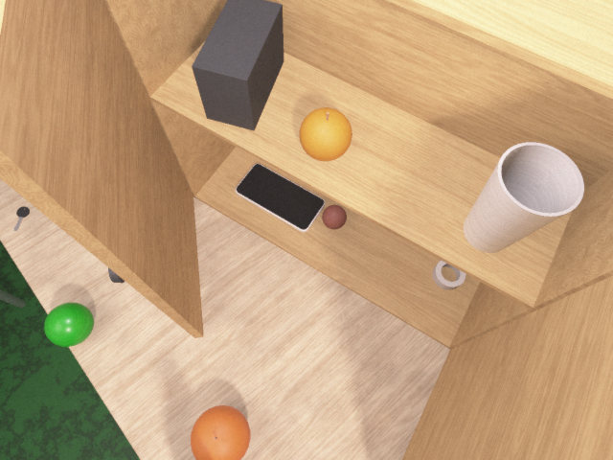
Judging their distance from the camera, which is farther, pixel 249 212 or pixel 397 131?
pixel 249 212

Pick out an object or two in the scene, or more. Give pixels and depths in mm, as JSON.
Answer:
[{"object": "box", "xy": [240, 61], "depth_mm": 455}, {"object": "ball", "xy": [69, 324], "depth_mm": 630}, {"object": "cup", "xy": [533, 187], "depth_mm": 425}]

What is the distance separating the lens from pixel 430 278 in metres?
0.73

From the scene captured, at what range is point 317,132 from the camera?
46.4 centimetres

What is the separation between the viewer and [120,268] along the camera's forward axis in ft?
1.23

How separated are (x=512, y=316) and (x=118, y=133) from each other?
45.6cm

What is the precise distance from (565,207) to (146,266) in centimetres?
39.3

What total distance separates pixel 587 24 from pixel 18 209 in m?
0.85

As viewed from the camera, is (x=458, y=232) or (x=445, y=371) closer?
(x=458, y=232)

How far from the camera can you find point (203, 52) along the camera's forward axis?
0.46m

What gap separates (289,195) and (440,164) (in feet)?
1.07

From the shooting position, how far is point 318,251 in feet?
2.44

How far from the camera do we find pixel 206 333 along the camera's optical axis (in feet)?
2.27

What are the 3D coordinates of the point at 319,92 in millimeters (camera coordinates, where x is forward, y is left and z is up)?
(551, -16, 175)

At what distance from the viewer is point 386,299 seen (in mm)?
714

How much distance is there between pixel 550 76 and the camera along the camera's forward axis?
40.2 centimetres

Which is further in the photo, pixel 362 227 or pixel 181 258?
pixel 362 227

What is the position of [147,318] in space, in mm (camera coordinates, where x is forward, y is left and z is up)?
(698, 256, -143)
